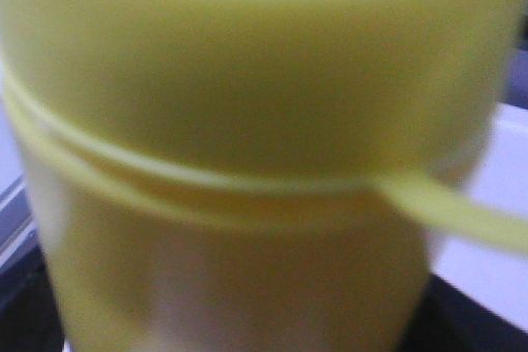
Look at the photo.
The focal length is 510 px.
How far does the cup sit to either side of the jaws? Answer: About 0.6 cm right, I think.
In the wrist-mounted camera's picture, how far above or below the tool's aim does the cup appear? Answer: 4.2 cm up.
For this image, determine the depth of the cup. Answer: Roughly 11.0 cm.
